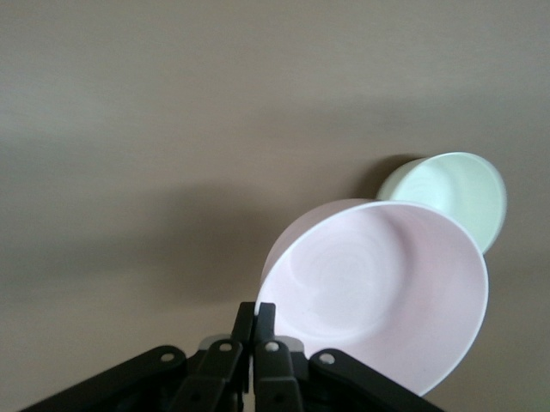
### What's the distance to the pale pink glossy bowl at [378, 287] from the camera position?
195 millimetres

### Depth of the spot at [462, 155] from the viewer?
276 millimetres

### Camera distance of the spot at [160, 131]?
279 millimetres

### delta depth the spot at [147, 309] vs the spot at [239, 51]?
44 millimetres

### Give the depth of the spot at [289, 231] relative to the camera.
171 millimetres

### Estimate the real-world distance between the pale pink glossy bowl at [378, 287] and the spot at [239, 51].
213 millimetres

